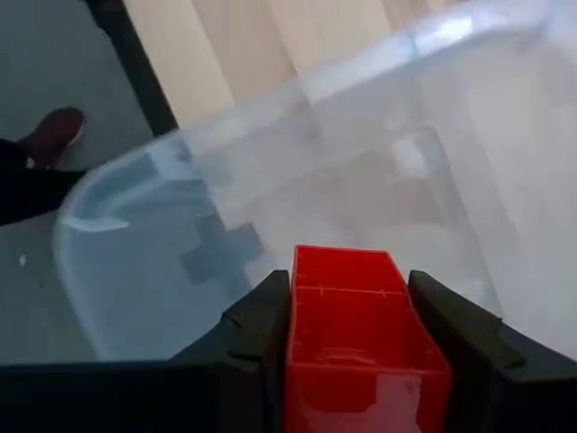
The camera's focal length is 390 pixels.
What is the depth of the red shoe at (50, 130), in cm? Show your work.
Real size: about 8.6 cm
Edges: (42, 121), (66, 148)
Apparent size = sqrt((66 - 42)^2 + (148 - 121)^2) = 36 px
Distance from the camera = focal length * real size / apparent size = 390 * 8.6 / 36 = 93.2 cm
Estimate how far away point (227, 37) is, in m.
0.27
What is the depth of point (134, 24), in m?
0.27
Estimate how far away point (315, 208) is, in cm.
27.5
